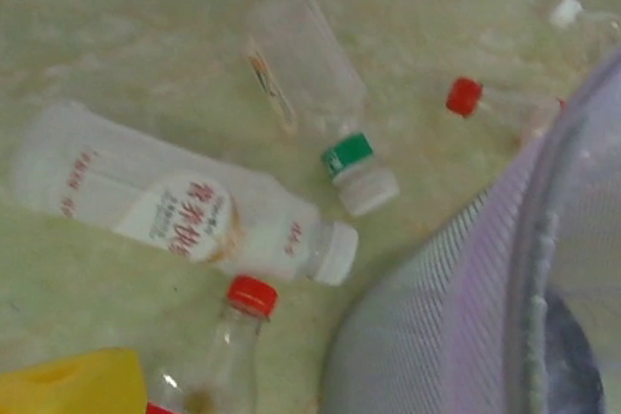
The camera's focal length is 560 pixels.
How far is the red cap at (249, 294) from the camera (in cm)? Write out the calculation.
Real size ~ 2.9 cm
Endpoints: (229, 287), (274, 303)
Apparent size = sqrt((274 - 229)**2 + (303 - 287)**2) = 48 px
Depth = focal length * real size / apparent size = 560 * 2.9 / 48 = 33.8 cm
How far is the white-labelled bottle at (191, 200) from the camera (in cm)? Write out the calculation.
Real size ~ 20.3 cm
Endpoints: (20, 144), (353, 254)
Apparent size = sqrt((353 - 20)**2 + (254 - 144)**2) = 351 px
Depth = focal length * real size / apparent size = 560 * 20.3 / 351 = 32.4 cm
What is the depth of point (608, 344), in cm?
39.7
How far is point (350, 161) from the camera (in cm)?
38.8
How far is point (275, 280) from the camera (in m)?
0.381
